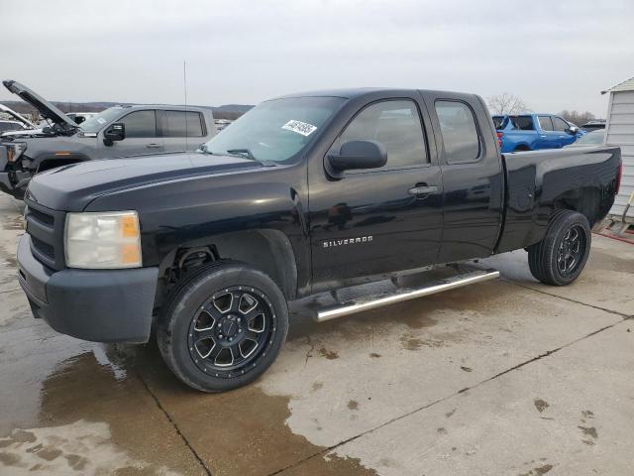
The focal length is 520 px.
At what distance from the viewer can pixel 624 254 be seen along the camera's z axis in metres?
6.88

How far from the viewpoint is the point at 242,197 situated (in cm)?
305

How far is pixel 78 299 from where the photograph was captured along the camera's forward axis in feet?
8.76

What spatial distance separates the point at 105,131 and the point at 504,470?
807cm

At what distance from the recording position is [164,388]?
3.24m

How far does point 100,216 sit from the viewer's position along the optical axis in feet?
8.82

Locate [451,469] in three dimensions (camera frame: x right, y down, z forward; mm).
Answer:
(633, 1091, 2469)

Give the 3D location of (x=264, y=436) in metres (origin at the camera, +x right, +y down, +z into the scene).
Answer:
(-0.28, 1.04, 2.74)

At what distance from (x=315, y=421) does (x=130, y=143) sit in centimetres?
723

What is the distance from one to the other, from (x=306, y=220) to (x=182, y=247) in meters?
0.78

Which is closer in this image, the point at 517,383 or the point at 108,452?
the point at 108,452

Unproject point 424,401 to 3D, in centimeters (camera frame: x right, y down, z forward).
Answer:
(63, 96, 307)

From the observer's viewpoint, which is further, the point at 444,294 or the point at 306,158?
the point at 444,294

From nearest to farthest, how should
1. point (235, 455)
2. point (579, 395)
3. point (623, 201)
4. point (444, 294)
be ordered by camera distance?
point (235, 455)
point (579, 395)
point (444, 294)
point (623, 201)

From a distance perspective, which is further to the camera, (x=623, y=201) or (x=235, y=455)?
(x=623, y=201)

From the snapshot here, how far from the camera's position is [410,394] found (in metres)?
3.15

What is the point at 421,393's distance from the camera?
10.4 feet

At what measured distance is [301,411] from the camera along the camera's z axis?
2977 millimetres

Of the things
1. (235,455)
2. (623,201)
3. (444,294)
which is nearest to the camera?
(235,455)

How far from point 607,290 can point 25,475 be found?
512 centimetres

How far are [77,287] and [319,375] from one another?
157 cm

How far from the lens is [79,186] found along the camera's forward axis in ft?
9.31

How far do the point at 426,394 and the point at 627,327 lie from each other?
2.12 meters
